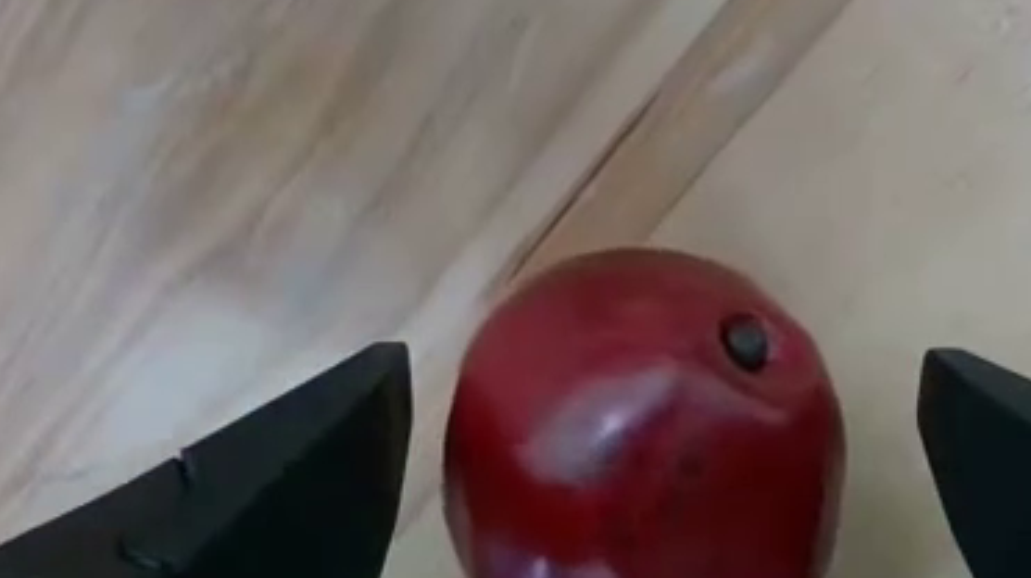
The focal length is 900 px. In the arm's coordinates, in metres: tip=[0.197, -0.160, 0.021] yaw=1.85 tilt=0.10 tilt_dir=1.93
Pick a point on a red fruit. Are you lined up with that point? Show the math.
Red fruit: at (640, 457)
Spot straight below the gripper: (661, 392)
Offset right in the image ≈ -0.005 m
Offset up in the image ≈ 0.004 m
Image right, in the arm's axes = (cos(yaw), sin(yaw)) = (cos(1.85), sin(1.85)) = (-0.276, 0.961)
Image up, in the arm's axes = (-sin(yaw), cos(yaw)) = (-0.961, -0.276)
Move = offset right * image right + offset up * image up = -0.005 * (-0.276, 0.961) + 0.004 * (-0.961, -0.276) = (-0.002, -0.006) m
Target = tip + move = (0.197, -0.160) + (-0.002, -0.006) = (0.195, -0.166) m
Length of the move = sqrt((-0.002)^2 + (-0.006)^2) = 0.006 m
Lined up (within 0.02 m)? 0.006 < 0.02, so yes
